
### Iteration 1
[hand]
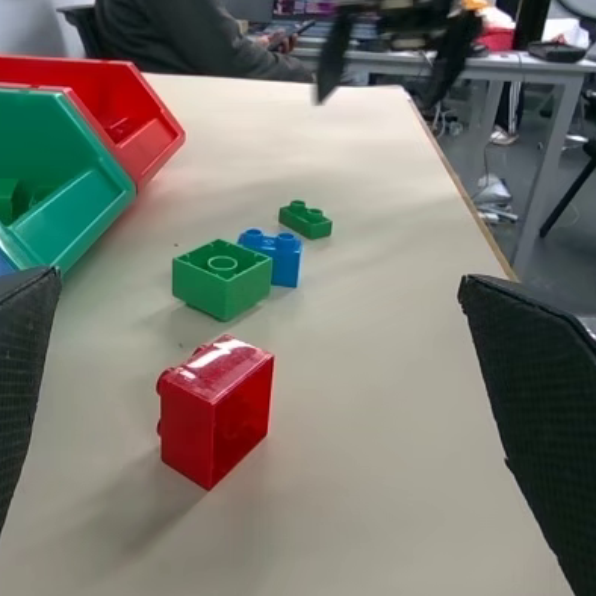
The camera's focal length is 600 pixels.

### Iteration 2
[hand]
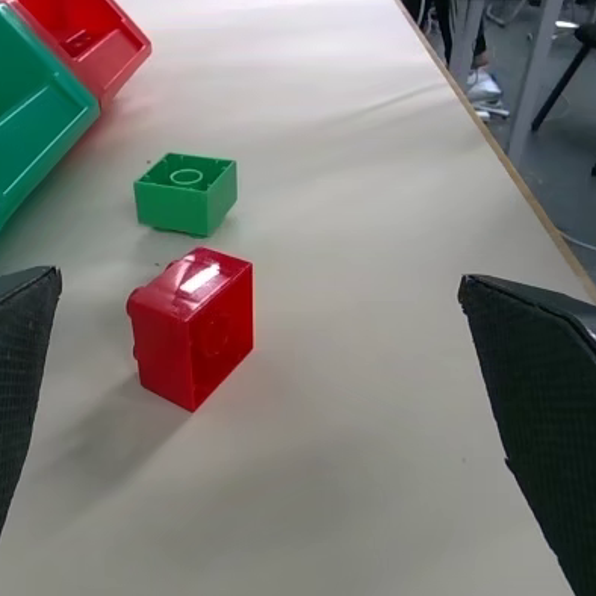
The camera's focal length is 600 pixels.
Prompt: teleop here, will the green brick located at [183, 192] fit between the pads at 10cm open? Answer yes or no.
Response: yes

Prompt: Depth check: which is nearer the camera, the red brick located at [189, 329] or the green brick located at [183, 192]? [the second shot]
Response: red brick

